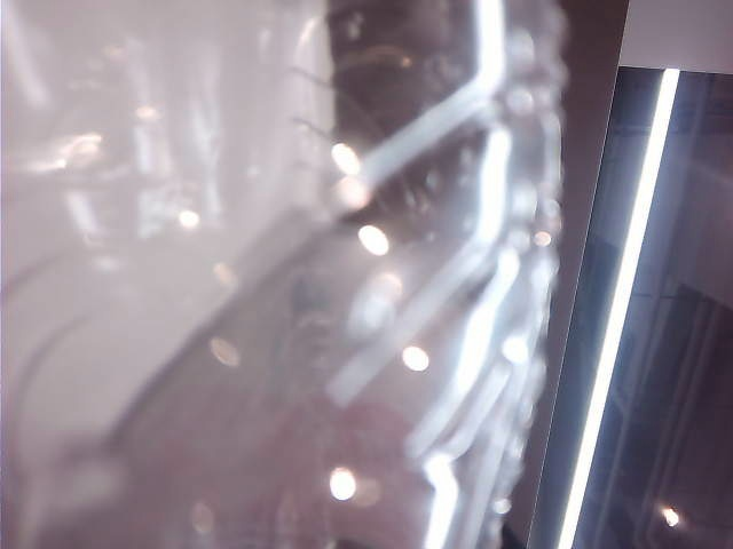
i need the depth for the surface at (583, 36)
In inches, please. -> about 20.0 in
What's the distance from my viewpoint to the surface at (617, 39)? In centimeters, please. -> about 50.9 cm
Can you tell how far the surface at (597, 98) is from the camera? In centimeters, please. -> about 52.4 cm
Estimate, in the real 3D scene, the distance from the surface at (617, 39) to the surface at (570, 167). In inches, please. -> about 5.0 in
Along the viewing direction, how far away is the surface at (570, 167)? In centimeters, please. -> about 54.4 cm
